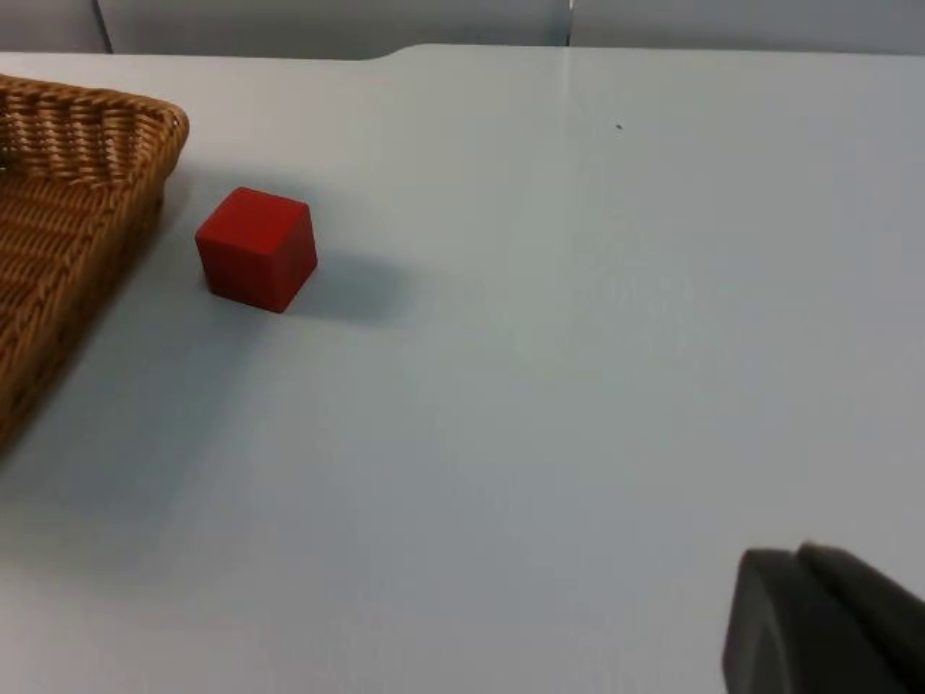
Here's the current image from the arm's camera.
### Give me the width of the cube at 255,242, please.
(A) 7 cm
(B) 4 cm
A

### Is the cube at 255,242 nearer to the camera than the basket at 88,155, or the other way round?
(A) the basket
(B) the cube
B

